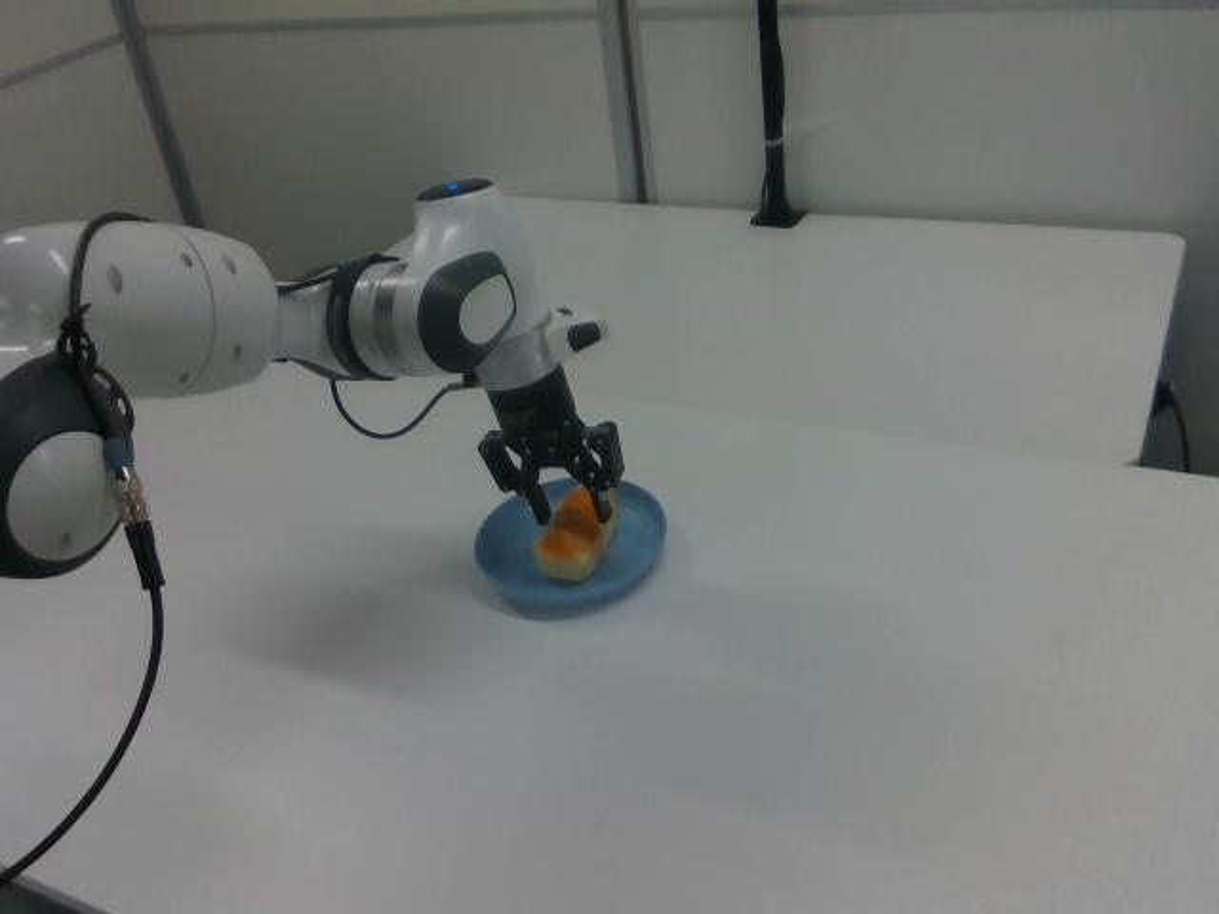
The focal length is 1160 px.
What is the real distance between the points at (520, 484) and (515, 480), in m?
0.014
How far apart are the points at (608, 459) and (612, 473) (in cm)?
1.5
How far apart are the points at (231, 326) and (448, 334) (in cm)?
22.1
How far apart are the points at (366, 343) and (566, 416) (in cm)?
21.2
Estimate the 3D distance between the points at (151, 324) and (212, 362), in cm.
5.3
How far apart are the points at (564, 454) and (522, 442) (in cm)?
4.5
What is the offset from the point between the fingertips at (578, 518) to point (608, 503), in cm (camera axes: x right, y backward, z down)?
3.0, 3.5, -1.7
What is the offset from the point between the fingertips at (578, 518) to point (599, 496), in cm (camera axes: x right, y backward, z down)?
2.1, 3.7, -2.4
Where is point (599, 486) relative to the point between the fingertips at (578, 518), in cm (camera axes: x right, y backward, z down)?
2.1, 5.0, -3.4
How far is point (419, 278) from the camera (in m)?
0.906
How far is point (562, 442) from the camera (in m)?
1.084
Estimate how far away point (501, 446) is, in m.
1.121
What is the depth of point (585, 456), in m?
1.113
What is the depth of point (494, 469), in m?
1.131
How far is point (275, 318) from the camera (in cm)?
75.2
